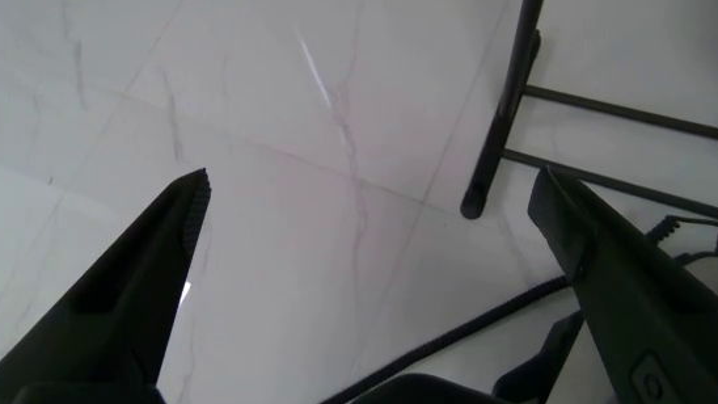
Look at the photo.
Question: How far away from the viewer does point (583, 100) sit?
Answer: 82.0 cm

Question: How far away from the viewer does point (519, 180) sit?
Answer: 80.0 cm

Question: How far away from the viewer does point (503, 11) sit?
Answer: 91.3 cm

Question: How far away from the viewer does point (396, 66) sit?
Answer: 91.2 cm

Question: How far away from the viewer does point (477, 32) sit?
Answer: 90.7 cm

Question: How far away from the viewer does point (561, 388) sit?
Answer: 48.4 cm

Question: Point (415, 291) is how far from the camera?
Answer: 77.2 cm

